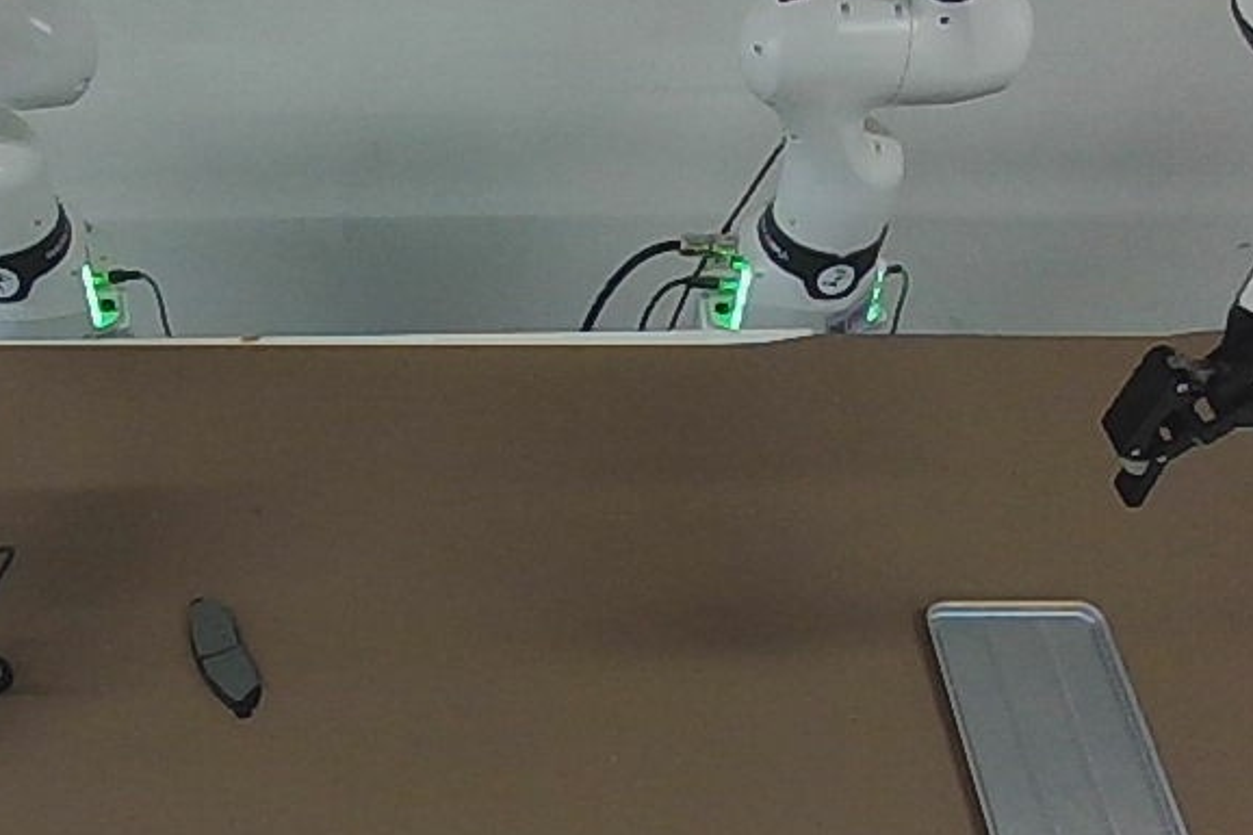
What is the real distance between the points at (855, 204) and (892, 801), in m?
0.587
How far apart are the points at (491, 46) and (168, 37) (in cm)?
40.8
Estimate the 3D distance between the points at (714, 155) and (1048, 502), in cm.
89.8
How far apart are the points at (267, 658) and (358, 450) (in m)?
0.230
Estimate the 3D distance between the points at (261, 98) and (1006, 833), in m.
1.309
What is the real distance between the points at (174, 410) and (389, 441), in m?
0.196
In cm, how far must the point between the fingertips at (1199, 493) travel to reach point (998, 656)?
29.2
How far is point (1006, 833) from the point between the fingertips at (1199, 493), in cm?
29.5
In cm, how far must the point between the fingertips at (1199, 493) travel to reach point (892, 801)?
31.0
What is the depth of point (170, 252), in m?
1.943
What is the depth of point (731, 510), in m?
1.134
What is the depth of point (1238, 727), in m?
1.014
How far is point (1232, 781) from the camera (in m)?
0.990
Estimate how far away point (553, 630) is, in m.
1.059
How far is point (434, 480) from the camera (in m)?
1.148
